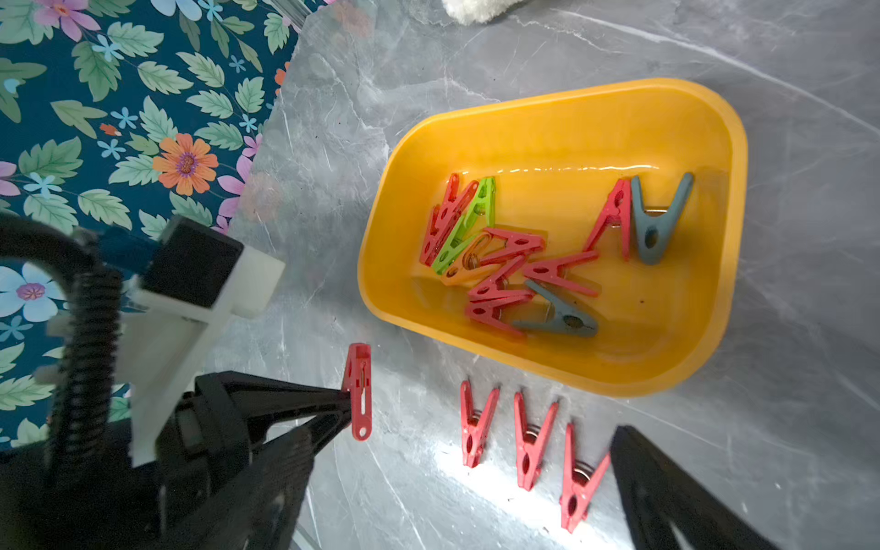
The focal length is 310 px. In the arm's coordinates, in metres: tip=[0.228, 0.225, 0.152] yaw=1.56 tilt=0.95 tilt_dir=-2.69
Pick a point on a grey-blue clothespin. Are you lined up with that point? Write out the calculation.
Grey-blue clothespin: at (655, 228)
Where the gripper would land, going straight down: (563, 415)
Error right in the image ≈ 0.073 m
Error up in the image ≈ 0.109 m
Image right, in the arm's axes = (cos(yaw), sin(yaw)) = (cos(1.56), sin(1.56)) = (0.011, 1.000)
Image up, in the arm's axes = (-sin(yaw), cos(yaw)) = (-1.000, 0.011)
Move = error right × image right + error up × image up = 0.073 × (0.011, 1.000) + 0.109 × (-1.000, 0.011) = (-0.108, 0.074) m
New position = tip + move = (0.228, 0.225) + (-0.108, 0.074) = (0.120, 0.299) m
Length of the move = √((-0.108)² + 0.074²) = 0.131 m
Lined up (within 0.02 m)? 0.131 ≥ 0.02, so no
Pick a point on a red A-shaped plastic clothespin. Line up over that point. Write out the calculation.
Red A-shaped plastic clothespin: at (579, 486)
Where the gripper would land, going straight down: (563, 415)
Error right in the image ≈ 0.007 m
Error up in the image ≈ -0.036 m
Image right, in the arm's axes = (cos(yaw), sin(yaw)) = (cos(1.56), sin(1.56)) = (0.011, 1.000)
Image up, in the arm's axes = (-sin(yaw), cos(yaw)) = (-1.000, 0.011)
Move = error right × image right + error up × image up = 0.007 × (0.011, 1.000) + (-0.036) × (-1.000, 0.011) = (0.036, 0.007) m
New position = tip + move = (0.228, 0.225) + (0.036, 0.007) = (0.264, 0.232) m
Length of the move = √(0.036² + 0.007²) = 0.037 m
Lined up before moving (within 0.02 m)? 0.037 ≥ 0.02, so no
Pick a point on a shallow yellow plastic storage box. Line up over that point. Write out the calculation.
Shallow yellow plastic storage box: at (557, 145)
Where the gripper would land, going straight down: (563, 415)
Error right in the image ≈ 0.022 m
Error up in the image ≈ 0.178 m
Image right, in the arm's axes = (cos(yaw), sin(yaw)) = (cos(1.56), sin(1.56)) = (0.011, 1.000)
Image up, in the arm's axes = (-sin(yaw), cos(yaw)) = (-1.000, 0.011)
Move = error right × image right + error up × image up = 0.022 × (0.011, 1.000) + 0.178 × (-1.000, 0.011) = (-0.178, 0.024) m
New position = tip + move = (0.228, 0.225) + (-0.178, 0.024) = (0.050, 0.249) m
Length of the move = √((-0.178)² + 0.024²) = 0.180 m
Lined up before moving (within 0.02 m)? 0.180 ≥ 0.02, so no
